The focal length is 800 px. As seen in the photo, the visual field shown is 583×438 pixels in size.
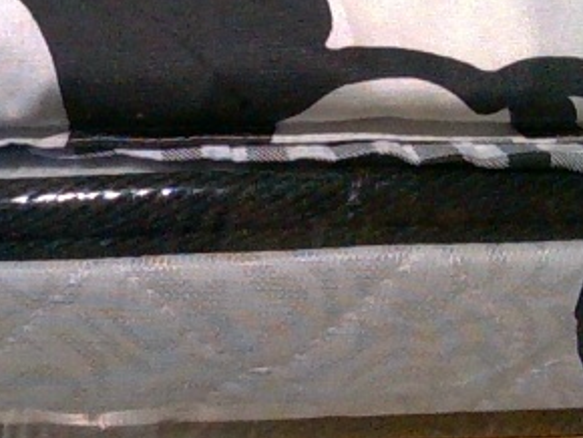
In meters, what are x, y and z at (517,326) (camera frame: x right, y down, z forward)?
(0.056, 0.026, 0.216)

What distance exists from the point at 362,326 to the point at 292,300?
20 mm

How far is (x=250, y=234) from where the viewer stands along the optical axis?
19.3 centimetres

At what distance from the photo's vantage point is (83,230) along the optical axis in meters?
0.18

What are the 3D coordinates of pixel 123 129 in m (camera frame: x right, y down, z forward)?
(-0.040, -0.021, 0.185)

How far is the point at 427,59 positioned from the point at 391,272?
0.05 metres

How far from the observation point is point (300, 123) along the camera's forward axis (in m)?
0.19

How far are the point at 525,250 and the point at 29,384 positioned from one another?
12.9cm

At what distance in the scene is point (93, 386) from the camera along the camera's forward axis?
0.687 ft

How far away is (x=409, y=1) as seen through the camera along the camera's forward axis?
20.4 centimetres

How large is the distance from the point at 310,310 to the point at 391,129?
49 mm

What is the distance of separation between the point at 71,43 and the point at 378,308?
100mm

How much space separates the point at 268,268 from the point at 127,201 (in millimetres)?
38

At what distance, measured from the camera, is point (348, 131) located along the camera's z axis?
0.630 feet

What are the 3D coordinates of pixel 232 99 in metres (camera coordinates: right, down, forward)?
(-0.014, -0.028, 0.185)

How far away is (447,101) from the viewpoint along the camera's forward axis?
0.625 feet

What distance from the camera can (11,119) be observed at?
177 mm

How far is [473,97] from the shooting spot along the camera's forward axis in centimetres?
19.2
